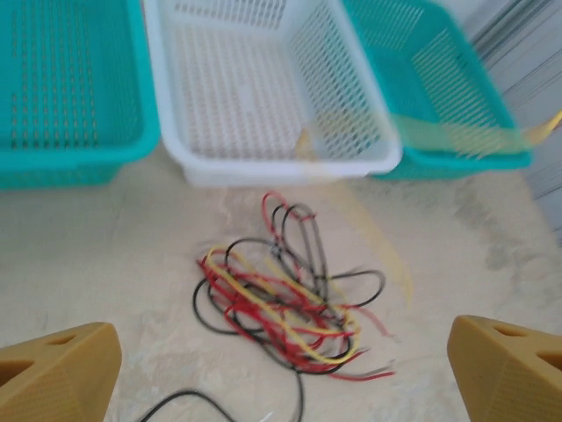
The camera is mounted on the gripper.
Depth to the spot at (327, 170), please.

33.9 cm

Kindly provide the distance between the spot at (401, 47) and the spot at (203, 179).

52.6 cm

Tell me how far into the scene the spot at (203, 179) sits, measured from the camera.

36.4 cm

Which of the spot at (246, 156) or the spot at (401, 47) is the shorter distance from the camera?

the spot at (246, 156)

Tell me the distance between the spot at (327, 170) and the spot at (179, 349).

22.0 cm

